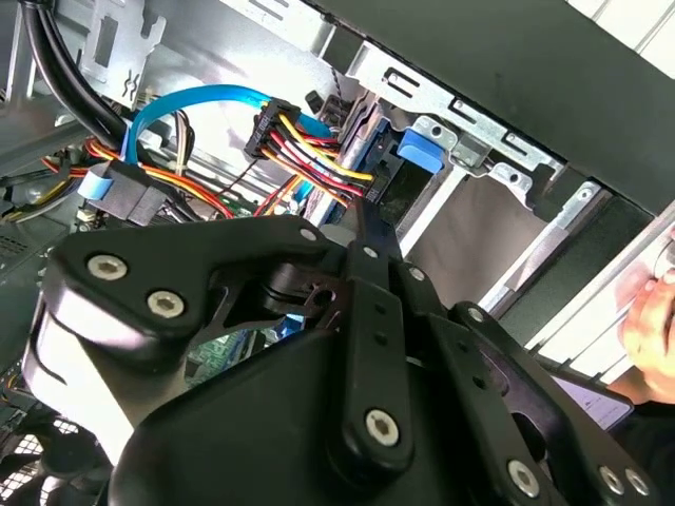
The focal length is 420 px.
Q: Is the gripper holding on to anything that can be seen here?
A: Nothing can clearly be seen in its grip, as the black fingers hide the area around their tips.
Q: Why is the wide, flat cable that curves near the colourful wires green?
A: It isn't green; the wide, flat curving cable is blue.
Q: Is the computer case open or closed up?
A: Open, with its insides showing
Q: Not the pixel distance, the real one: how far is the spot near (x=403, y=192) from the spot at pixel (x=654, y=326)? [inches]
A: 12.2 inches
Q: From the camera, how far is the spot at pixel (x=222, y=330)? [inches]
A: 4.1 inches
Q: Depth of the spot near (x=403, y=192) from the viewer? [inches]
A: 6.6 inches
